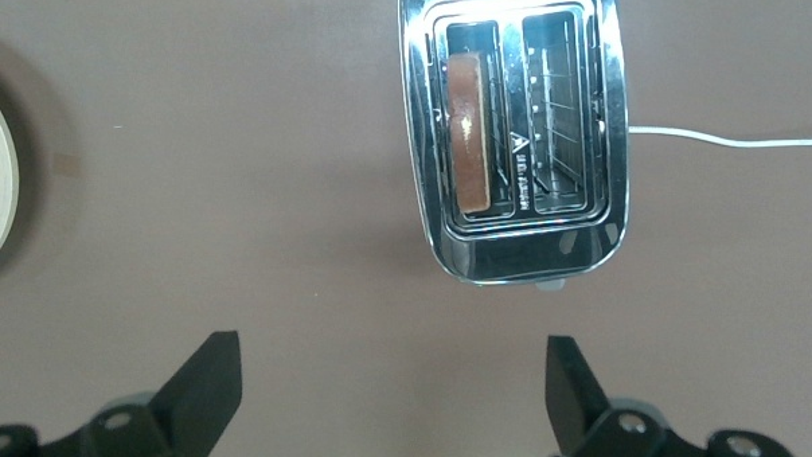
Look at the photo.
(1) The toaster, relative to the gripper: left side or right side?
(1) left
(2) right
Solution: (2)
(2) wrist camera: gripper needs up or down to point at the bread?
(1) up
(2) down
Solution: (1)
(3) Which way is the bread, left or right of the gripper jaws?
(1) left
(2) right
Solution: (2)
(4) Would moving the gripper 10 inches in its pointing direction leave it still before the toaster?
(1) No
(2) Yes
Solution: (1)
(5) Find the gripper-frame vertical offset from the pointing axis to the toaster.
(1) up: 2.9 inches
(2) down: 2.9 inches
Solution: (1)
